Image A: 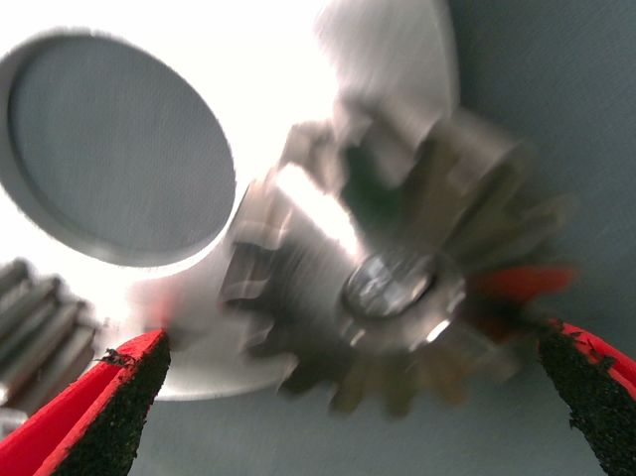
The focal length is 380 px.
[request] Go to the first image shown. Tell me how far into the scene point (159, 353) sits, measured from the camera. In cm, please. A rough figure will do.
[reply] That's 9 cm.
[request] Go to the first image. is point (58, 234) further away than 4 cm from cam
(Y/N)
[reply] Y
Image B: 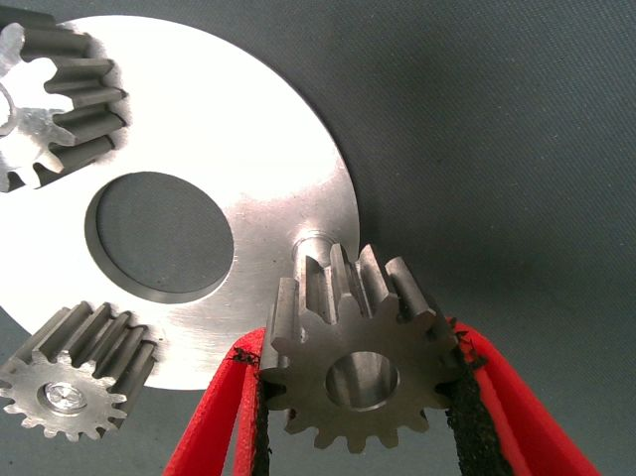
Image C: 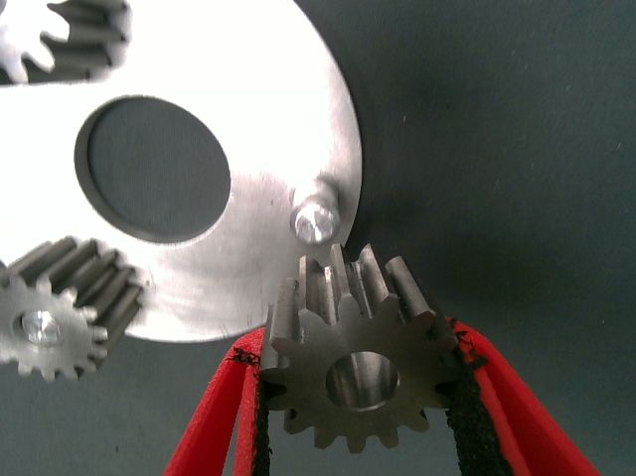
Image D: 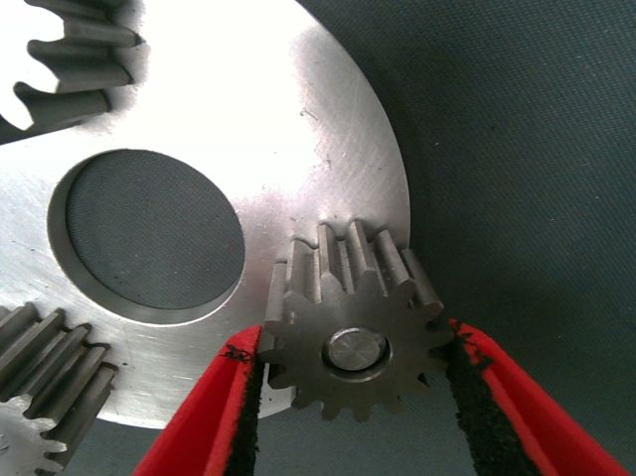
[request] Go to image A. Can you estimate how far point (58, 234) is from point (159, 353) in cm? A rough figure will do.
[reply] Estimated: 4 cm.
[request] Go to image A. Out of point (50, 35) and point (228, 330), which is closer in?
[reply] Point (50, 35).
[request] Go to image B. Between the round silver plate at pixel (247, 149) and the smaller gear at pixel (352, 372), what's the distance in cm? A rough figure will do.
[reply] Around 7 cm.
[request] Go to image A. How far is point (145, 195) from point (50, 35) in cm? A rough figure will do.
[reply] It's about 3 cm.
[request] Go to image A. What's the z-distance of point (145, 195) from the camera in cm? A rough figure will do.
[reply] Around 9 cm.
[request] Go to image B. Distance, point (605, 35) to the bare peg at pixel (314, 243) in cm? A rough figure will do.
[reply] About 11 cm.
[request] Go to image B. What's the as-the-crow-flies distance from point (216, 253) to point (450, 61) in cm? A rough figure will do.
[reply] About 10 cm.
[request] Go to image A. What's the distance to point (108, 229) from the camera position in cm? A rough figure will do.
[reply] Its depth is about 9 cm.
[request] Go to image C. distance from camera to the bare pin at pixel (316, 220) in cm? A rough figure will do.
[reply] That's 11 cm.
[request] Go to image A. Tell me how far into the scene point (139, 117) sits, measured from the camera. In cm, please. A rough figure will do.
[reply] Point (139, 117) sits about 8 cm away.
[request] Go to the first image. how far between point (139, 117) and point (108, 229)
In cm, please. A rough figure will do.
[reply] Somewhere around 3 cm.
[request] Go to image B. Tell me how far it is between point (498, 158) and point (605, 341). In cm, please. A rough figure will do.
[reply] About 10 cm.
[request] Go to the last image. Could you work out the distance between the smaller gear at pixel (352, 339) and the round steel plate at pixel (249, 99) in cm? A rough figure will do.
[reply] roughly 6 cm
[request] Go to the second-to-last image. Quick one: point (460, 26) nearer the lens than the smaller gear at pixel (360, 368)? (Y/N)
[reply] N
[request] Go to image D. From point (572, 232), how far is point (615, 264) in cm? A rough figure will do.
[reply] They're about 2 cm apart.
